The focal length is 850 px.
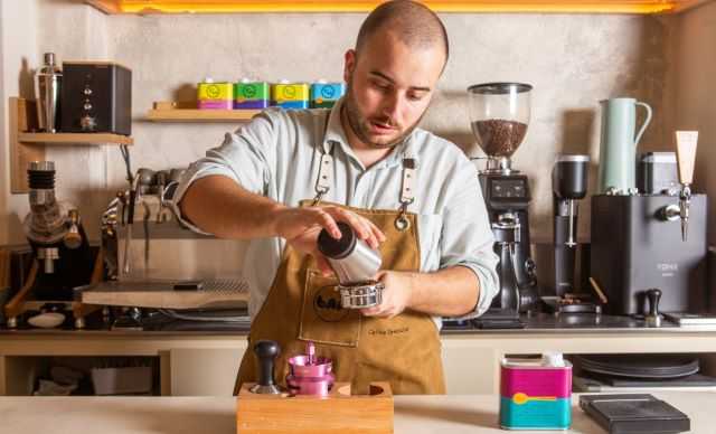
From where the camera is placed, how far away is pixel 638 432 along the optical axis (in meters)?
1.37

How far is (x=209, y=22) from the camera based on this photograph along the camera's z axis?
10.2 feet

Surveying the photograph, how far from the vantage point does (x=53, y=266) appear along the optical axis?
9.05 ft

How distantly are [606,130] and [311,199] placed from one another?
1.44 metres

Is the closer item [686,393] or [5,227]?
[686,393]

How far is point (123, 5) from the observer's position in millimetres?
2982

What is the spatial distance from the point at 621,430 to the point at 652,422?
0.05 meters

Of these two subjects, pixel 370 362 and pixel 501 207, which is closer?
pixel 370 362

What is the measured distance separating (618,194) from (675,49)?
0.69 meters

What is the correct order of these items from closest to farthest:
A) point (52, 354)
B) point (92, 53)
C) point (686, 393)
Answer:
point (686, 393) → point (52, 354) → point (92, 53)

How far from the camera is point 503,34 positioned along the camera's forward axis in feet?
10.2

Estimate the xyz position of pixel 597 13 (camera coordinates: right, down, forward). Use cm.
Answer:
(88, -74, 312)

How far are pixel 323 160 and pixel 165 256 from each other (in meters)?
1.05

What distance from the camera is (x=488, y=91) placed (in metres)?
2.94

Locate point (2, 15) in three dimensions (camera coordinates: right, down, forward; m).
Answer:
(-1.14, -0.65, 2.73)

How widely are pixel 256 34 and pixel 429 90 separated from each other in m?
1.48

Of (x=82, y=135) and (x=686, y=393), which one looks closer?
(x=686, y=393)

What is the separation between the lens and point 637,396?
152 cm

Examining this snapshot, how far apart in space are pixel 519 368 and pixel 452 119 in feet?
6.10

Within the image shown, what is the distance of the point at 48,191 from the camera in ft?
8.87

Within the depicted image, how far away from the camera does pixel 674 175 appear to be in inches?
112

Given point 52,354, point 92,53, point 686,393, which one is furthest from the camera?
point 92,53

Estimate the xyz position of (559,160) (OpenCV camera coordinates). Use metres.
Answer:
(0.68, -0.19, 2.86)
